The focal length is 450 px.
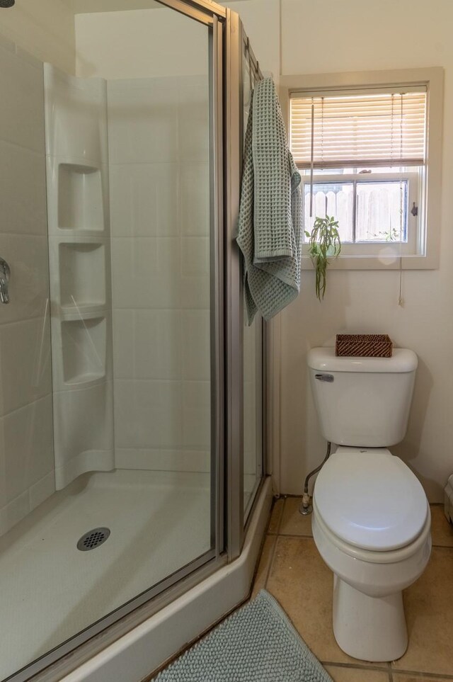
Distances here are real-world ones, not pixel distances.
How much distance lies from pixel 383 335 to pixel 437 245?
16.5 inches

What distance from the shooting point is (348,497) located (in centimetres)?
132

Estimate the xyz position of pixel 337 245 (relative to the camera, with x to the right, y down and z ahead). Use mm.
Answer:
(470, -406, 1924)

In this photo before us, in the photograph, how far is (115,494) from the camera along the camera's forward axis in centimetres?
188

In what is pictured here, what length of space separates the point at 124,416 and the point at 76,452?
240mm

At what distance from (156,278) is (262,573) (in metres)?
1.18

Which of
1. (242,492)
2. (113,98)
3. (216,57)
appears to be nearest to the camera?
(216,57)

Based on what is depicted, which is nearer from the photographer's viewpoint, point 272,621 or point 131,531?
point 272,621

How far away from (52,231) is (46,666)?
134 centimetres

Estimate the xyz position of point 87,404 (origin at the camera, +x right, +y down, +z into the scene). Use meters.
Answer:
(-0.57, 0.26, 1.86)

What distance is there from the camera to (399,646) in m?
1.27

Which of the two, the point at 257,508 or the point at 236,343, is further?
the point at 257,508

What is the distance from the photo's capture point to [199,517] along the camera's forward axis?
156 centimetres

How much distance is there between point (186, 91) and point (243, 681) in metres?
1.92

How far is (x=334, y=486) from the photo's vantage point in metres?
1.39

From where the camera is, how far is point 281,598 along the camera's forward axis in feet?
4.92

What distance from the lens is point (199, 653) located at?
1260 mm

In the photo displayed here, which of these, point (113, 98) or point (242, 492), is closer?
point (242, 492)

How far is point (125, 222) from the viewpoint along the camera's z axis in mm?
1830

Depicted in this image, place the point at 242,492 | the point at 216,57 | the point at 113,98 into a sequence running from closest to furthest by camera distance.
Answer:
1. the point at 216,57
2. the point at 242,492
3. the point at 113,98

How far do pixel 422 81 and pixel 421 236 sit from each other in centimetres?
60

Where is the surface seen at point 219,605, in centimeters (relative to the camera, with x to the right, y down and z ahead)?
(-2, 80, 137)

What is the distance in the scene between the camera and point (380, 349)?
1.73 metres
